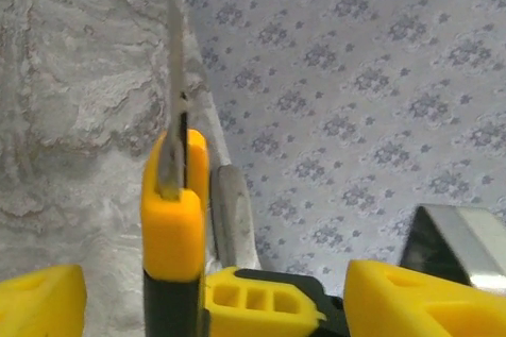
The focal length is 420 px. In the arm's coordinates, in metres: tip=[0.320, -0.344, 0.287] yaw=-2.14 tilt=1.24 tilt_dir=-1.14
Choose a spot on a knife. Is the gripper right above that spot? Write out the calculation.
Knife: at (174, 233)
Going straight down, the gripper lands at: (201, 284)
Gap right in the picture ≈ -0.018 m
Gap up in the picture ≈ 0.008 m
Picture right, in the arm's axes = (cos(yaw), sin(yaw)) = (cos(-2.14), sin(-2.14)) = (-0.539, -0.842)
Picture up, in the arm's axes = (-sin(yaw), cos(yaw)) = (0.842, -0.539)
Move = gap right × picture right + gap up × picture up = -0.018 × (-0.539, -0.842) + 0.008 × (0.842, -0.539) = (0.016, 0.011) m
New position = tip + move = (0.320, -0.344) + (0.016, 0.011) = (0.336, -0.333) m
Length of the move = √(0.016² + 0.011²) = 0.019 m
Lined up (within 0.02 m)? 0.019 < 0.02, so yes
